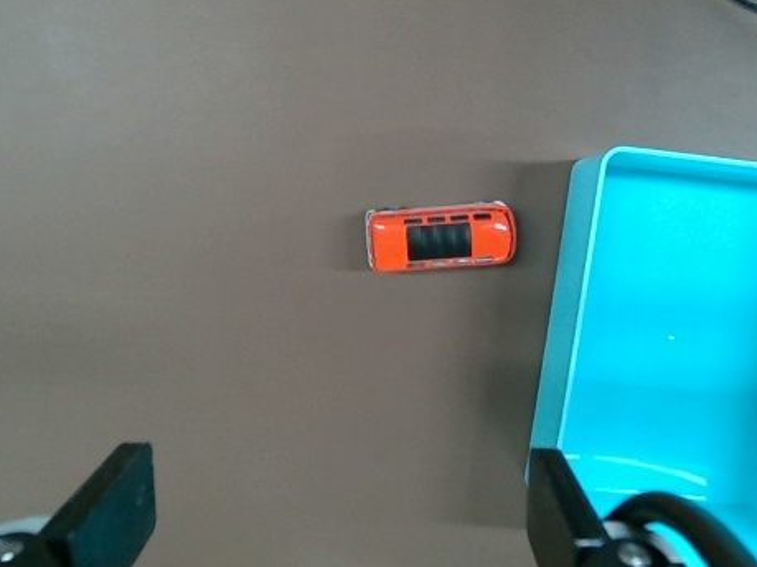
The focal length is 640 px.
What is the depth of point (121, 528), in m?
0.132
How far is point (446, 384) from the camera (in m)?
0.567
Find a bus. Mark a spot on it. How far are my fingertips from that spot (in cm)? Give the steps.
Where the fingertips would meet: at (346, 460), depth: about 16.4 cm
Bus: at (441, 239), depth: about 49.9 cm
Forward = object depth - fingertip depth = 49.9 - 16.4 = 33.5 cm
Right of the fingertips: about 5.2 cm
Down from the fingertips: about -5.1 cm
Distance = sqrt(forward^2 + right^2 + down^2) = sqrt(33.5^2 + 5.2^2 + (-5.1)^2) = 34.3 cm
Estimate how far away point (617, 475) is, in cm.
56.9
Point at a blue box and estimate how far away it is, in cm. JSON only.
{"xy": [714, 325], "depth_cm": 55.8}
